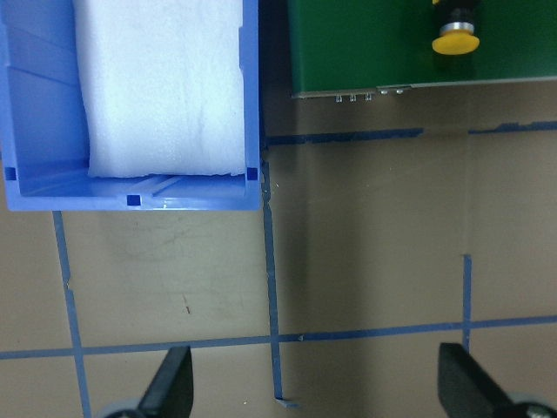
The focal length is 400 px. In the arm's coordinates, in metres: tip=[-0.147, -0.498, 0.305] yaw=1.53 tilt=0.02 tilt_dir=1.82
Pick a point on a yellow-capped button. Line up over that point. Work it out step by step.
Yellow-capped button: pixel (455, 43)
Going straight down, the gripper lands at: (288, 230)
Error right in the picture ≈ 0.149 m
Error up in the picture ≈ 0.179 m
Picture right, in the arm's axes = (cos(yaw), sin(yaw)) = (cos(1.53), sin(1.53)) = (0.041, 0.999)
Picture up, in the arm's axes = (-sin(yaw), cos(yaw)) = (-0.999, 0.041)
Move = error right × picture right + error up × picture up = 0.149 × (0.041, 0.999) + 0.179 × (-0.999, 0.041) = (-0.173, 0.156) m
Goal = tip + move = (-0.147, -0.498) + (-0.173, 0.156) = (-0.320, -0.342) m
Length of the move = √((-0.173)² + 0.156²) = 0.233 m
Lined up already (within 0.02 m)? 0.233 ≥ 0.02, so no
